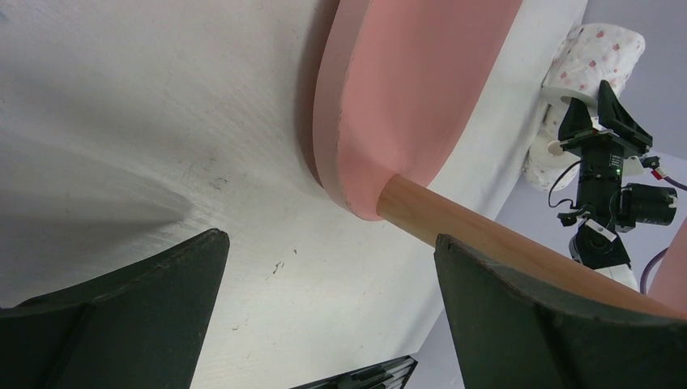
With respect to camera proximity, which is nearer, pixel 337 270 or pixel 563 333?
pixel 563 333

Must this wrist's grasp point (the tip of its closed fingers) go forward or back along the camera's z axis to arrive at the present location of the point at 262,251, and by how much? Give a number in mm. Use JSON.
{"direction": "forward", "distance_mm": 49}

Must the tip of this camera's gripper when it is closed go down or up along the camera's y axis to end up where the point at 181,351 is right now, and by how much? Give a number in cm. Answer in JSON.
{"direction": "down", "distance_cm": 3.1}

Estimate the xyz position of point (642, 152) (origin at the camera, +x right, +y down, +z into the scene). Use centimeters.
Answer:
(47.8, -7.3, 54.9)

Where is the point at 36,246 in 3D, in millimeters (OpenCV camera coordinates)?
(-95, 15, 107)

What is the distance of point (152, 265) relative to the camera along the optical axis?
3.92 inches

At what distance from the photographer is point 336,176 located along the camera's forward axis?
0.566ft

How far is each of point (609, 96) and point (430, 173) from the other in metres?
0.460

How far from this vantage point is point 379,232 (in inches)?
12.71

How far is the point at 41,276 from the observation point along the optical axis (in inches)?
4.43

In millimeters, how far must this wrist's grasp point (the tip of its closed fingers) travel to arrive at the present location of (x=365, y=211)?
65

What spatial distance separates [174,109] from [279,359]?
0.728ft

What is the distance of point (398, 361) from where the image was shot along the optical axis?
725 mm

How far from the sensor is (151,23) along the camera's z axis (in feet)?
0.344

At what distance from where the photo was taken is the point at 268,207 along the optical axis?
18.5cm

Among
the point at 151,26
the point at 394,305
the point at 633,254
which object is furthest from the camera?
the point at 633,254

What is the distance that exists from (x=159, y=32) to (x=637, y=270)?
0.993 metres

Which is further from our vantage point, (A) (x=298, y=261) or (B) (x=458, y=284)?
(A) (x=298, y=261)

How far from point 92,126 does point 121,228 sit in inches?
1.55

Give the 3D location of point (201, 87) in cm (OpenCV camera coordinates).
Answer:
(-5.1, -4.0, 12.6)

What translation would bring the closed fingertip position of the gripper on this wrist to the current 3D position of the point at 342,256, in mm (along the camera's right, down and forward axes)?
(6, 29, 132)

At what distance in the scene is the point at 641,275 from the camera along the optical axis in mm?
761

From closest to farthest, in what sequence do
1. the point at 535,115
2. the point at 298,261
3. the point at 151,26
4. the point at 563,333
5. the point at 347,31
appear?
the point at 563,333 → the point at 151,26 → the point at 347,31 → the point at 298,261 → the point at 535,115

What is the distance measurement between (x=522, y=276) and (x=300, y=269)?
0.166 m

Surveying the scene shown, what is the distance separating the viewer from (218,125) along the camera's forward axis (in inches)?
5.46

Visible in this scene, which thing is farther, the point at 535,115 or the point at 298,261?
the point at 535,115

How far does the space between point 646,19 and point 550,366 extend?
751mm
